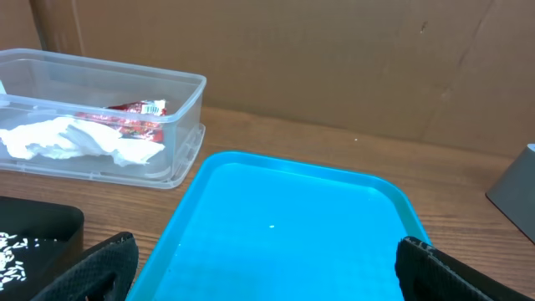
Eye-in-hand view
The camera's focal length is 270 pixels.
1. Does the end effector need a leftward or rightward shift to align with the tray at pixel (287, 229)?
The answer is right.
2. How far does the hand need to go straight ahead to be even with the tray at pixel (287, 229)?
Estimated 181 millimeters.
3. Check: the red snack wrapper lies to the left of the end effector? Reply YES or NO.
YES
4. What's the depth of the red snack wrapper in this frame?
Approximately 320 millimeters.
